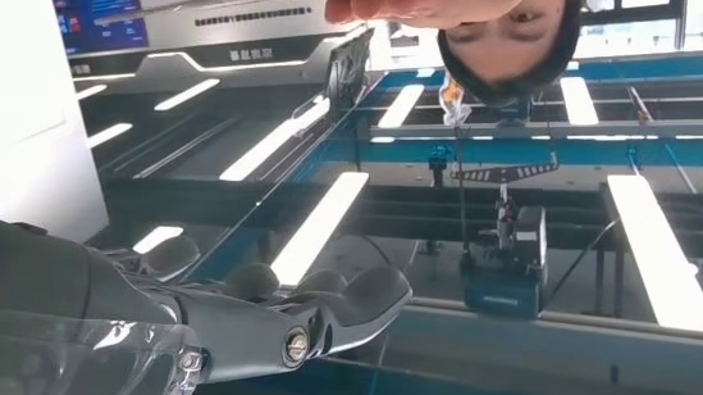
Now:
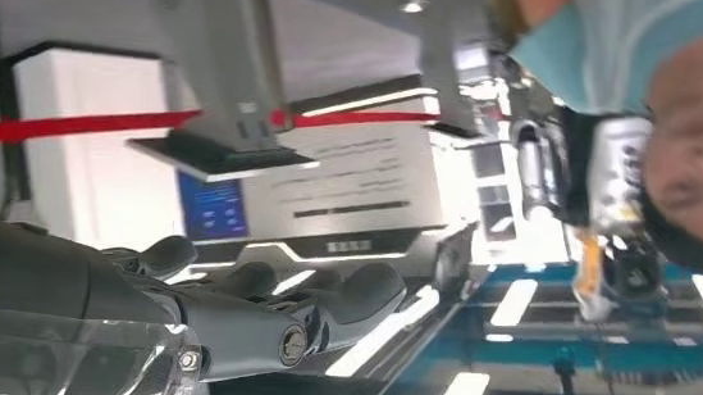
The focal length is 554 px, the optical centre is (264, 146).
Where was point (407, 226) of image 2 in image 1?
[309, 33]
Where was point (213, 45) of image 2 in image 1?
out of view
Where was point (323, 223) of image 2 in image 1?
[225, 31]
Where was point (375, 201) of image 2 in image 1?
[278, 8]
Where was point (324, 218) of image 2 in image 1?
[226, 26]
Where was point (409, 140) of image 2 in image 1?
out of view
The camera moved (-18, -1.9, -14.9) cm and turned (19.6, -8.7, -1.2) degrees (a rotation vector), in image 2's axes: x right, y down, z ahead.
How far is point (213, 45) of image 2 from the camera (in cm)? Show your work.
Match in image 1: out of view, so can't triangulate
Depth ≈ 149.5 cm
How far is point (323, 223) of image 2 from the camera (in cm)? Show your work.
Match in image 1: (225, 31)
Lens distortion: small
Corrected for the turn = (225, 31) rotated by (-19.6, 8.7, 1.2) degrees = (310, 223)
Disparity in x = 310 - 323 = -13 px
Pixels from centre = 310 - 264 = 46 px
Depth = (focal length · move right - pixels from centre · move ahead) / disparity = (554 · (-18) - 46 · (-14.9)) / (-13) = (-9972 - (-685.4)) / (-13) = -9286.6 / (-13) = 714.4 cm
